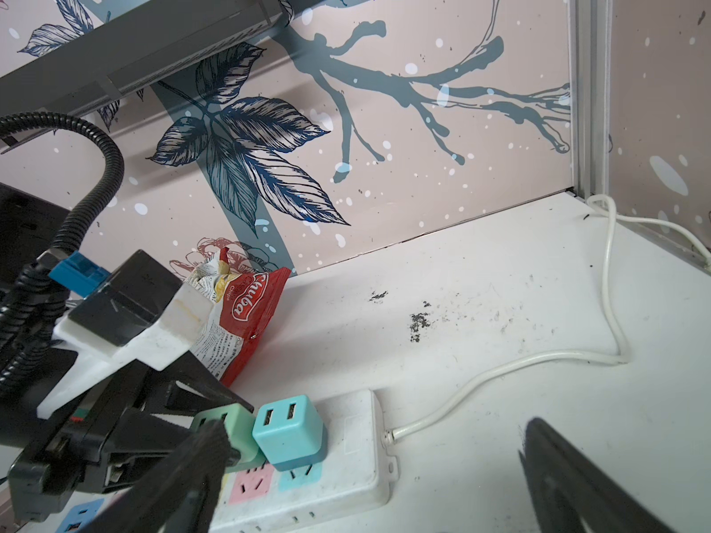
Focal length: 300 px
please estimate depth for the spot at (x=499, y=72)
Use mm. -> Roughly 452mm from the viewpoint.
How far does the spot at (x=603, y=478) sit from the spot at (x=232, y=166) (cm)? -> About 61.4cm, straight-line.
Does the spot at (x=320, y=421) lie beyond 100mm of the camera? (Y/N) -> Y
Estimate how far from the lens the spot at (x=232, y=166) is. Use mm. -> About 566mm.
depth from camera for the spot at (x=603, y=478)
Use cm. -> It's about 6.6cm away.
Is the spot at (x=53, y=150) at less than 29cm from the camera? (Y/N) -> N
